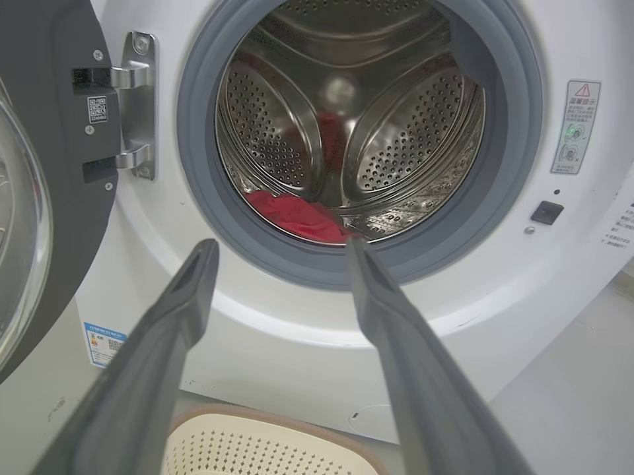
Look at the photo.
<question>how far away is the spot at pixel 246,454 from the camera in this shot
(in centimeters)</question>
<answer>45.1</answer>
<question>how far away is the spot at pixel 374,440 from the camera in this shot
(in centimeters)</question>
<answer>57.2</answer>
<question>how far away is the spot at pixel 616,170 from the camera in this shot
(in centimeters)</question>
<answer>29.5</answer>
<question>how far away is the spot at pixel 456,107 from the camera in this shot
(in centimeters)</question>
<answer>66.1</answer>
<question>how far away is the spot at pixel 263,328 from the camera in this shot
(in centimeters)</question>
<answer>42.9</answer>
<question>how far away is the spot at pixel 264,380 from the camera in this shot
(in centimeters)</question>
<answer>49.1</answer>
